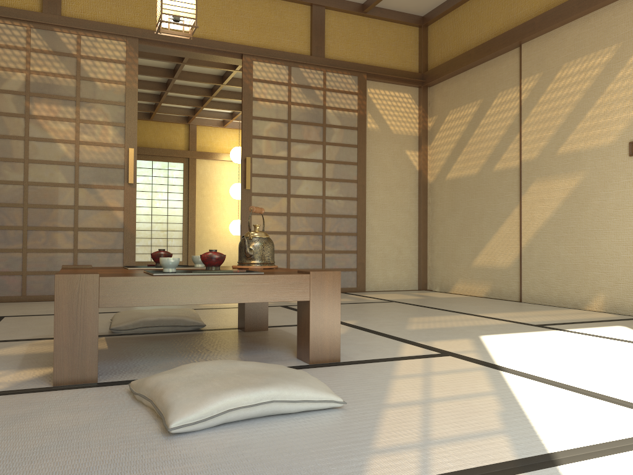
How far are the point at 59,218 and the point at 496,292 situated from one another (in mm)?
3856

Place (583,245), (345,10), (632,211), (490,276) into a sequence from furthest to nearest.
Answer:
(345,10) > (490,276) > (583,245) > (632,211)

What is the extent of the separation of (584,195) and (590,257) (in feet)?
1.55

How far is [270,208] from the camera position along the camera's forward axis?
5.24m

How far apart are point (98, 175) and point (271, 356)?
3093mm

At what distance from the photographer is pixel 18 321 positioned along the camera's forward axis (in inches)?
125

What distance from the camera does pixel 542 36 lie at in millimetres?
4545

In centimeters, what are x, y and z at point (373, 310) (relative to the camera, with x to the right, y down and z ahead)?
(40, 52, 392)

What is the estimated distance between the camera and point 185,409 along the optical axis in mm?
1300

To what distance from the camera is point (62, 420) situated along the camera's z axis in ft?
4.53

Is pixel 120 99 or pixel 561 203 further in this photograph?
pixel 120 99

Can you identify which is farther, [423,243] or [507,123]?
[423,243]

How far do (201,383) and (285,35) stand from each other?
4656 mm

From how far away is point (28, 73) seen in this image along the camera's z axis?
442 centimetres

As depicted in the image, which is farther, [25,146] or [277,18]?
[277,18]

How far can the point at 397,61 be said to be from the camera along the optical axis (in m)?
5.95

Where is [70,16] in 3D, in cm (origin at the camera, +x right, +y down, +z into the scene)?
(-209, -188, 465)

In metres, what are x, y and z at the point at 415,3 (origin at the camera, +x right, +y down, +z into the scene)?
(1.03, -2.43, 5.69)

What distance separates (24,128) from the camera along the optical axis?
4.41m

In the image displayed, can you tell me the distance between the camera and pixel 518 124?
15.8 feet

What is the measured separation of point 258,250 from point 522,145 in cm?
312

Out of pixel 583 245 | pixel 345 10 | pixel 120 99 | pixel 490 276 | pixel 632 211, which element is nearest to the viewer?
pixel 632 211

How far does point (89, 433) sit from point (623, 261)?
372 cm
